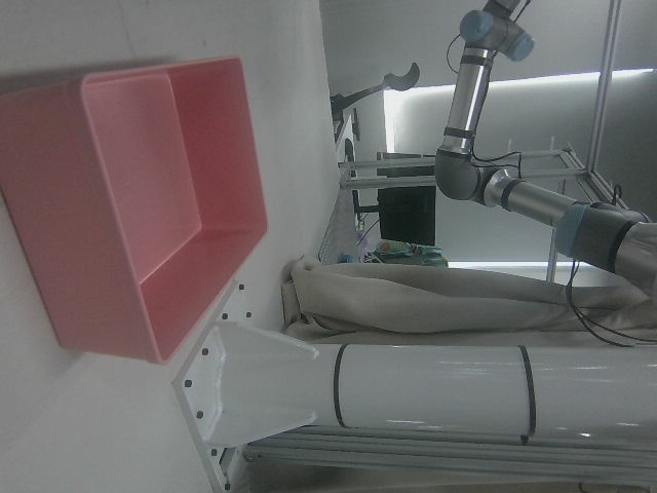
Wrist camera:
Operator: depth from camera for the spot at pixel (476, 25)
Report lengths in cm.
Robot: About 119.5 cm.
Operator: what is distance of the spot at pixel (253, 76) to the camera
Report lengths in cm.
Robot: About 93.5 cm.
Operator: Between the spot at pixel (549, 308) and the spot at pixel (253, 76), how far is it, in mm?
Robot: About 807 mm.
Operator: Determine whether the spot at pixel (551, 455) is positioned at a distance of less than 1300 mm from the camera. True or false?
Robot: True.
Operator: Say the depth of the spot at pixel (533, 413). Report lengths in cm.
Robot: About 62.1 cm.
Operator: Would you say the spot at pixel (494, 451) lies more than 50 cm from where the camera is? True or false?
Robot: True.
